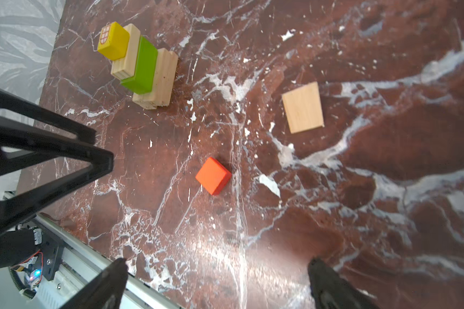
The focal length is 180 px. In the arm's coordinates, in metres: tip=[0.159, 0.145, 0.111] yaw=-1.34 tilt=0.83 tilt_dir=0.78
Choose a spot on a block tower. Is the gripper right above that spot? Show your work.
Block tower: at (144, 65)
Where the gripper would land: (265, 236)
Offset right in the image: about -0.137 m
Offset up in the image: about 0.202 m
Image right, in the arm's axes = (cos(yaw), sin(yaw)) = (cos(-1.34), sin(-1.34)) = (0.229, -0.973)
Image up, in the arm's axes = (-sin(yaw), cos(yaw)) = (0.973, 0.229)
Move = offset right * image right + offset up * image up = -0.137 * (0.229, -0.973) + 0.202 * (0.973, 0.229) = (0.165, 0.180) m
New position = tip + move = (0.159, 0.145) + (0.165, 0.180) = (0.324, 0.325) m
Length of the move = sqrt(0.165^2 + 0.180^2) = 0.244 m
Lined up (within 0.02 m)? 0.244 >= 0.02, so no
